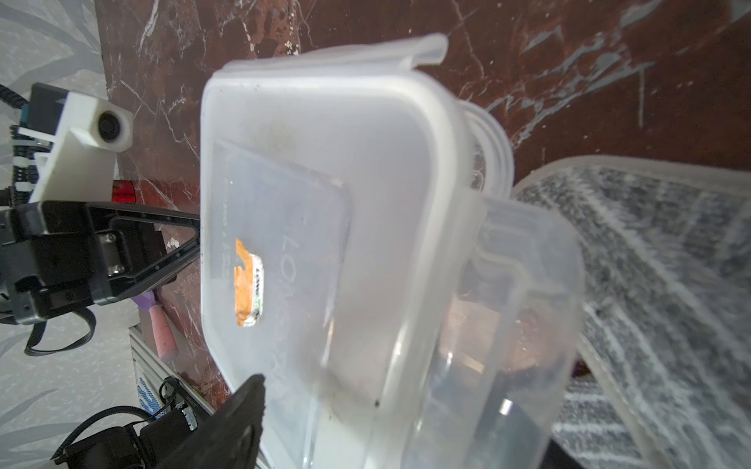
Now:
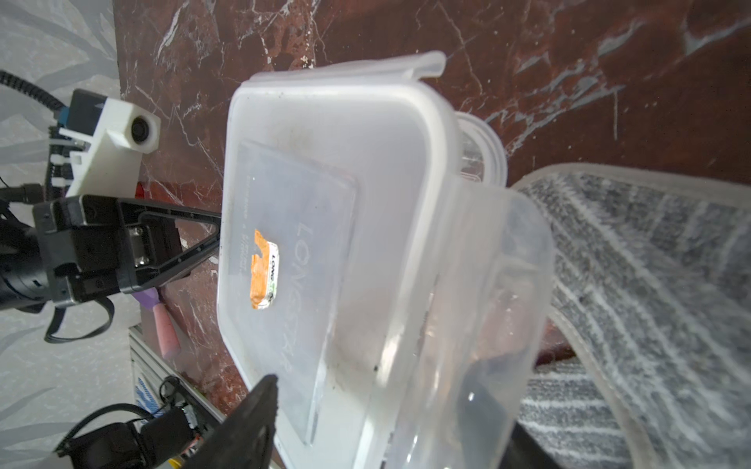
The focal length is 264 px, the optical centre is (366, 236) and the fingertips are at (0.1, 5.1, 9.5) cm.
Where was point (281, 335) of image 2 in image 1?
[270, 356]
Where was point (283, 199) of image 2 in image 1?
[265, 206]
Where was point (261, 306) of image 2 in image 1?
[246, 323]
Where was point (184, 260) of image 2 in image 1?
[163, 267]
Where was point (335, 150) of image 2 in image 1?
[321, 152]
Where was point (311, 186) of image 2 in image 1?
[295, 192]
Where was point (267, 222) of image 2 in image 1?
[248, 232]
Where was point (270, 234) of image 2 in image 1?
[253, 245]
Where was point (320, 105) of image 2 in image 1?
[302, 100]
